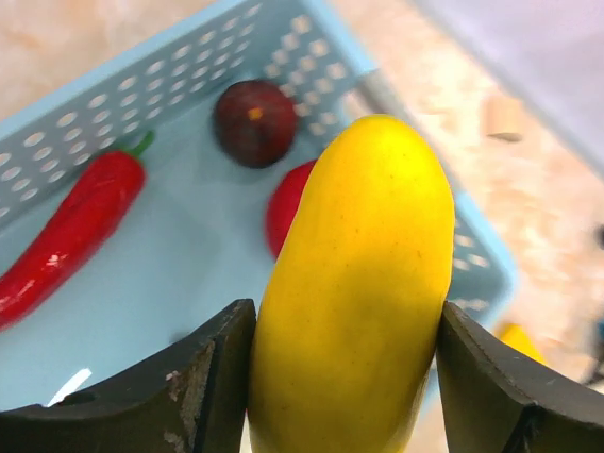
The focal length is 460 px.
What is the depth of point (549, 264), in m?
0.392
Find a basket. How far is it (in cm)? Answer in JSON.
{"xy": [183, 261], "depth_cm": 26.6}
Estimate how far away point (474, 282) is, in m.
0.276
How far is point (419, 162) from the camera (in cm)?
11.9
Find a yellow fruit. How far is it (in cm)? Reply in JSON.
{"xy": [355, 295], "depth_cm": 11.1}
